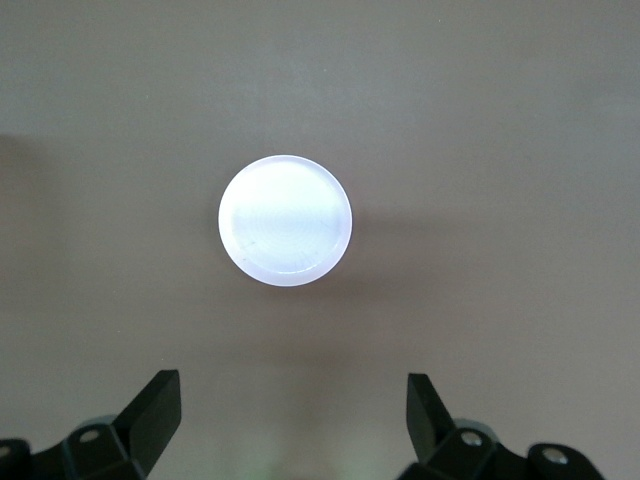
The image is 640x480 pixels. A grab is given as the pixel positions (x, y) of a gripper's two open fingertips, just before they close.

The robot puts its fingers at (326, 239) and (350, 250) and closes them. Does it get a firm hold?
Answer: Yes

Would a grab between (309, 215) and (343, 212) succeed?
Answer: No

